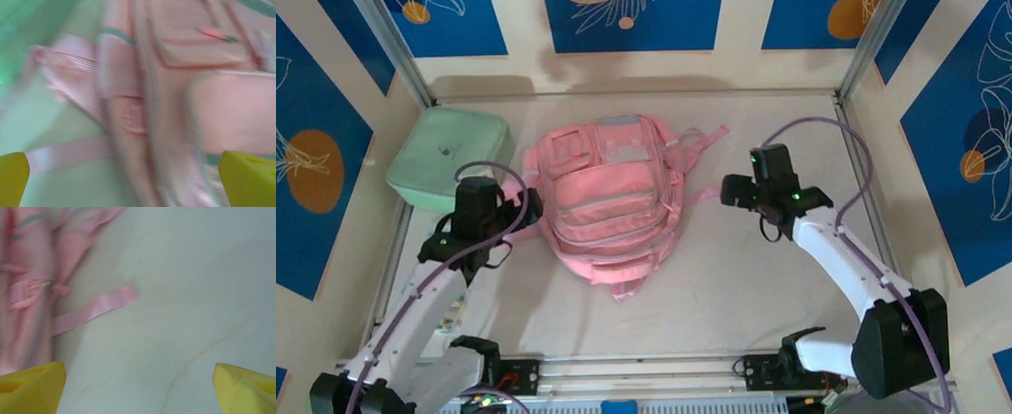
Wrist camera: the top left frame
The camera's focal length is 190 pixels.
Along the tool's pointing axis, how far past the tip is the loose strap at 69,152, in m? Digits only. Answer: 0.104
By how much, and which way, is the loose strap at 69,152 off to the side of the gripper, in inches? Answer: 2.5 to the left
